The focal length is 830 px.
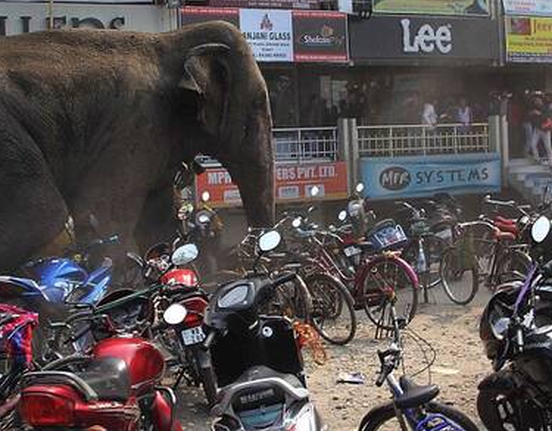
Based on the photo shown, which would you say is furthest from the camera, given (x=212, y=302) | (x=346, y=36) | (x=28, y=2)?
(x=346, y=36)

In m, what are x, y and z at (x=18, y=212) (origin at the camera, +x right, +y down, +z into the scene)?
(-1.90, -0.02, 6.21)

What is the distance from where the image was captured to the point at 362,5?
1775 cm

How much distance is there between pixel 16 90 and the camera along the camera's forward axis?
6.42 metres

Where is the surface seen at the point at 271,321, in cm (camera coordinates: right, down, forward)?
(-2, 53, 419)

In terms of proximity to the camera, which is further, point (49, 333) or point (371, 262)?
point (371, 262)

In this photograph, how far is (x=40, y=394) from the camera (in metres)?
3.39

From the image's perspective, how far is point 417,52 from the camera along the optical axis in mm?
18245

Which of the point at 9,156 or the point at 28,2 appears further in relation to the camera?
the point at 28,2

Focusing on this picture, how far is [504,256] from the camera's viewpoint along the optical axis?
389 inches

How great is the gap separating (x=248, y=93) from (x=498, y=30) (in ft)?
43.0

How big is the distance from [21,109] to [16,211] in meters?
0.80

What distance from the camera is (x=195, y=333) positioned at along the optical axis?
16.3 feet

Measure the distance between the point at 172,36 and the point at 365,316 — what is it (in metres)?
3.74

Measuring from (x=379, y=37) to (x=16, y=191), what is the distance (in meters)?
12.9

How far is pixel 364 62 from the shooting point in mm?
17961

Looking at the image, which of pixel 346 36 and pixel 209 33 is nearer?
pixel 209 33

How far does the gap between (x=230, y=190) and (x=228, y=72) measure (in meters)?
7.61

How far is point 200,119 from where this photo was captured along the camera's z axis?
7.32 meters

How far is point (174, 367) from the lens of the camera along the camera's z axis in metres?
6.16

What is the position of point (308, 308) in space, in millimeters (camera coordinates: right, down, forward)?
(295, 839, 7581)

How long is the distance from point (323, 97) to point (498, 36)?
4379mm

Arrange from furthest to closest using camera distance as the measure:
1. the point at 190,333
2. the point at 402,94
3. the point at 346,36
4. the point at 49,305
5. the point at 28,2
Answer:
the point at 402,94
the point at 346,36
the point at 28,2
the point at 49,305
the point at 190,333
